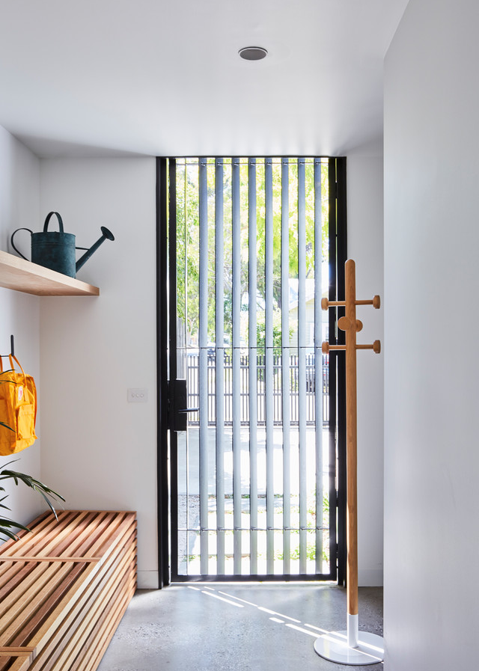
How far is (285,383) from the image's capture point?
11.2 ft

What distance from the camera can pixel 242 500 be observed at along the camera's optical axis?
343 centimetres

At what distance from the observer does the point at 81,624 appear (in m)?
2.19

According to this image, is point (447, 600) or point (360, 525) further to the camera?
point (360, 525)

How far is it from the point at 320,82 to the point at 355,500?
1827 mm

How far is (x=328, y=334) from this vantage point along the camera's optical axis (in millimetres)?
3456

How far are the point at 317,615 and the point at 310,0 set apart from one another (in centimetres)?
275

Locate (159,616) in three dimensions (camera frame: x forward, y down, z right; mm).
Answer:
(2979, 1432, -407)

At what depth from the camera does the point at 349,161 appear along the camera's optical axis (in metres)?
3.37

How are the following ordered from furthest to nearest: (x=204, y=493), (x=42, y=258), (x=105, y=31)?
(x=204, y=493)
(x=42, y=258)
(x=105, y=31)

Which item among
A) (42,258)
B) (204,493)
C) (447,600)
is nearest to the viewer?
(447,600)

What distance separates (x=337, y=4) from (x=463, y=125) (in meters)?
0.78

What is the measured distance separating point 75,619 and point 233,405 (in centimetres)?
155

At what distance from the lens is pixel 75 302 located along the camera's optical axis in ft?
11.0

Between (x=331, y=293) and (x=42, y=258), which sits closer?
(x=42, y=258)

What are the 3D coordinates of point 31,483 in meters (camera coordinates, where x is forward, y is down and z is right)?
(1.80, 0.46, -0.65)

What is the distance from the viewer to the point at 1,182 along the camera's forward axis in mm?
2848

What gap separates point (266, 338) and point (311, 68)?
1601 mm

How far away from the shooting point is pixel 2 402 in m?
2.63

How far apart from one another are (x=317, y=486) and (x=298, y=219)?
158 cm

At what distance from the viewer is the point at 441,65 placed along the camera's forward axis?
1507mm

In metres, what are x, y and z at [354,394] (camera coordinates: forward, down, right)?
(2.66, 0.27, 0.52)
